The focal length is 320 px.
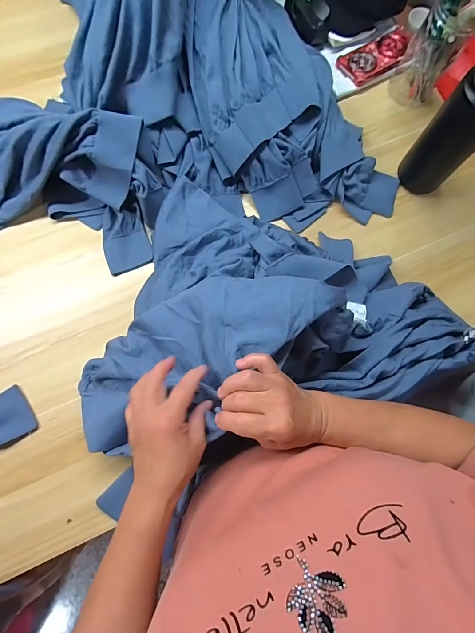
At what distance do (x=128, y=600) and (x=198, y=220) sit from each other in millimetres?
464

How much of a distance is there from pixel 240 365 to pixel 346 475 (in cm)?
14.0

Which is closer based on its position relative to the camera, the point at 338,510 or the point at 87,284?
the point at 338,510

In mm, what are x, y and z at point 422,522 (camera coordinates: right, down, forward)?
(125, 139, 207)

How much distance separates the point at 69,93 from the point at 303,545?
2.184 feet

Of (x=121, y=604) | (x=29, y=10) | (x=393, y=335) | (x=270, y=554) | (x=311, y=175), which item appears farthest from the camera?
(x=29, y=10)

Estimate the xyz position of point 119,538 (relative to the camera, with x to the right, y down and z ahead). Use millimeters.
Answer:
(-108, 205, 295)

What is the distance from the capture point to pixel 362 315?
1.586 ft

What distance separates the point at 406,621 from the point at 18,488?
21.15 inches

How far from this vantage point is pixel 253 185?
1.841 feet

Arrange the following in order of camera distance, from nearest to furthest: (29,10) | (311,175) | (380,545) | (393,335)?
1. (380,545)
2. (393,335)
3. (311,175)
4. (29,10)

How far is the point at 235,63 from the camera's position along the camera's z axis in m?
0.52

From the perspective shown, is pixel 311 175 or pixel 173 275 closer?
pixel 173 275

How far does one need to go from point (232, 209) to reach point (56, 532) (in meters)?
0.57

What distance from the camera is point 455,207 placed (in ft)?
1.87

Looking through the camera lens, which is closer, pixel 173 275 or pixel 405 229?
pixel 173 275

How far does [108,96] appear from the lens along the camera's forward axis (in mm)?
515

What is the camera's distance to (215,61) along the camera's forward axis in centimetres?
51.0

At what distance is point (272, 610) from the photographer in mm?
194

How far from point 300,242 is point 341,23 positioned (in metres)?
0.48

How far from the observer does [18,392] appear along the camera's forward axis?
1.682 ft

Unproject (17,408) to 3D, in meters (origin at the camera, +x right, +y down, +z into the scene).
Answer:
(-0.335, 0.141, 0.502)

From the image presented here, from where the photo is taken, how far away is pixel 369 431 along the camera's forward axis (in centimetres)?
32.4
